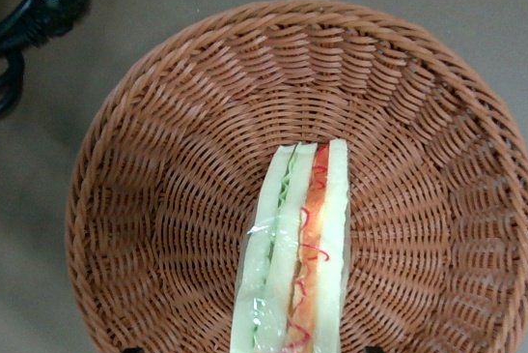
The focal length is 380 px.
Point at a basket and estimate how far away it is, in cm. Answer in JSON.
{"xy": [164, 218], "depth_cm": 27.4}
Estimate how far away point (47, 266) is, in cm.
30.1
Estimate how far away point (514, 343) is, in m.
0.22
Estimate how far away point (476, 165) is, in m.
0.23
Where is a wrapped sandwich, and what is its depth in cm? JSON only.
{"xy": [295, 267], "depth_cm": 18.6}
